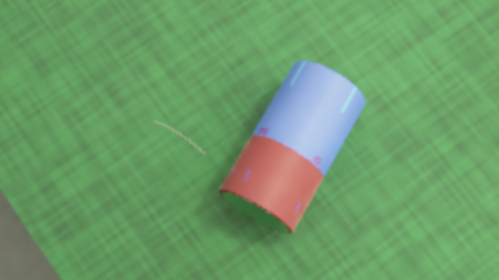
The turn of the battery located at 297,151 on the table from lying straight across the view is 60°.
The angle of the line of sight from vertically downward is 17°.
